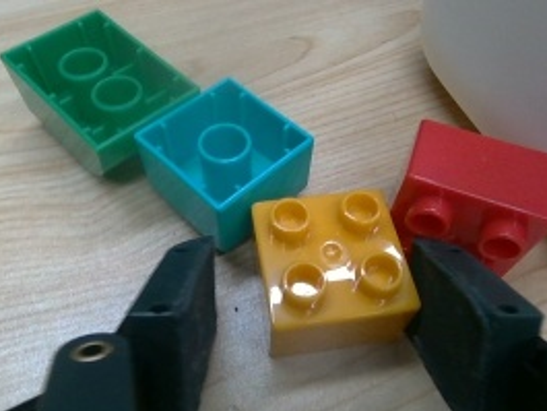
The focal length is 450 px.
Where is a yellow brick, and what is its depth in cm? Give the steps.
Pixel: (337, 275)
Edges: (327, 195), (348, 346)
Size in the image = √((348 - 327)² + (346 - 195)²) = 152 px
Actual size ≈ 3.5 cm
Distance = focal length × actual size / size in the image = 450 × 3.5 / 152 = 10.4 cm
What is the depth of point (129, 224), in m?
0.122
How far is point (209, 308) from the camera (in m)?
0.090
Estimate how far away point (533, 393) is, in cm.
6.5
